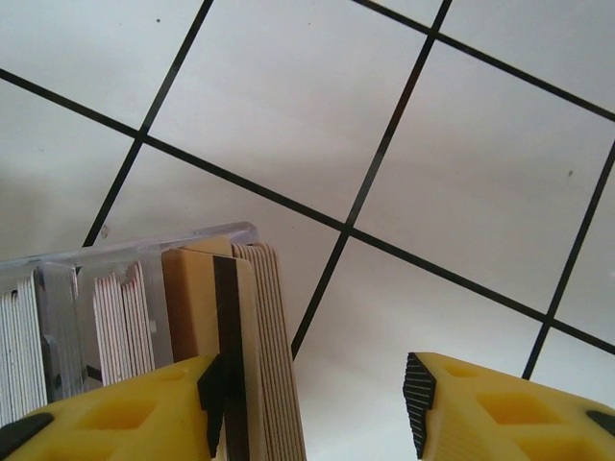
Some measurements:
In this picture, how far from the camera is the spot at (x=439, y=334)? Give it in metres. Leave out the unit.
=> 0.167
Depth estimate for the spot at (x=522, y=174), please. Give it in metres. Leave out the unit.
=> 0.173
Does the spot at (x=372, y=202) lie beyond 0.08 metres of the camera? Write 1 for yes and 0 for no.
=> 1
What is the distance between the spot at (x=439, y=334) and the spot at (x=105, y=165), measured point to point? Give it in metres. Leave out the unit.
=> 0.165
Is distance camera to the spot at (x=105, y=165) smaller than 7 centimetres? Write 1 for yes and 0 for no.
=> 0
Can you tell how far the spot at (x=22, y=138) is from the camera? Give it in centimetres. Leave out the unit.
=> 16.4
